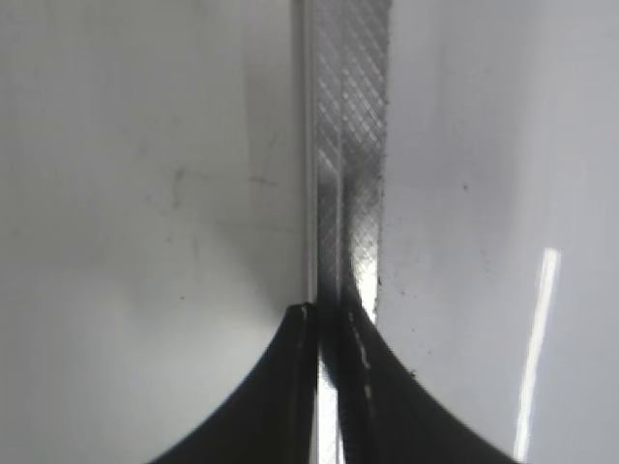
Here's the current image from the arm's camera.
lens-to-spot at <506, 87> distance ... 4.4 inches
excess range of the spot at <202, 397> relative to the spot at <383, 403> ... 2.1 inches
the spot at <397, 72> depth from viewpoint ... 4.1 inches
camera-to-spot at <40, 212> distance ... 4.2 inches
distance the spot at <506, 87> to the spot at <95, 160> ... 3.7 inches
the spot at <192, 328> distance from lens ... 4.8 inches
